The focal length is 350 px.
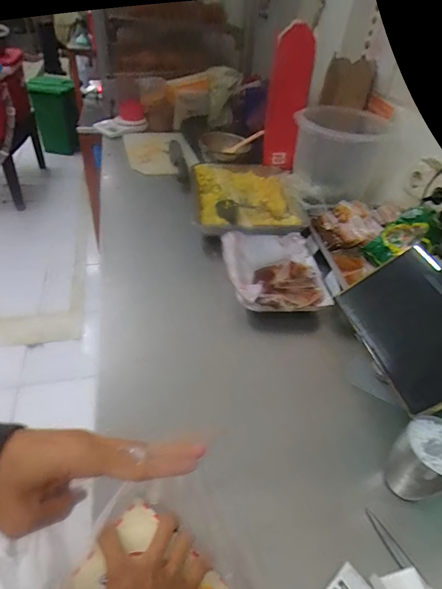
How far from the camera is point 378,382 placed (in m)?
0.596

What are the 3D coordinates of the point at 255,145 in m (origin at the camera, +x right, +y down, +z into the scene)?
(0.119, -0.510, 1.198)

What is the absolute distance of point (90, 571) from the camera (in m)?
0.318

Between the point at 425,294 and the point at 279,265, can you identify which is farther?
the point at 279,265

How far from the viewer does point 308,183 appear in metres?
0.967

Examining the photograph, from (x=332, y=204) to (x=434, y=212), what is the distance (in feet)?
0.806

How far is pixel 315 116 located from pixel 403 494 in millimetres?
996

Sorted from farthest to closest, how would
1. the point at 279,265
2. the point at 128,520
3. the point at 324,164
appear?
the point at 324,164 → the point at 279,265 → the point at 128,520

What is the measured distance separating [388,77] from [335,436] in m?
0.987

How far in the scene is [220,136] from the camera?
48.57 inches

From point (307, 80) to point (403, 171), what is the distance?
1.260 ft

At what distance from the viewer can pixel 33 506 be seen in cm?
22.8

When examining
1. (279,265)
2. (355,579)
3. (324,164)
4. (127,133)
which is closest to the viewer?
(355,579)

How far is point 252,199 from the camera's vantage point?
106.0 centimetres

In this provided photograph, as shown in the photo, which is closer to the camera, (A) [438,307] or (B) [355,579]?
(B) [355,579]

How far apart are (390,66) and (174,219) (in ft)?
2.457

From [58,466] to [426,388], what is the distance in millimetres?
544

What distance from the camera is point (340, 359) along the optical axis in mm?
633

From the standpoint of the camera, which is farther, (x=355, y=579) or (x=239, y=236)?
(x=239, y=236)

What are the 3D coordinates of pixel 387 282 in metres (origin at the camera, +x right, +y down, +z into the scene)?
(0.295, -0.022, 0.621)

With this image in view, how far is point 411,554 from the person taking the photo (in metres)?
0.547

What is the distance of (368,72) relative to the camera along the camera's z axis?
104.7cm

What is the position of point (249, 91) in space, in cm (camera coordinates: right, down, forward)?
(12.3, -88.4, 152.8)
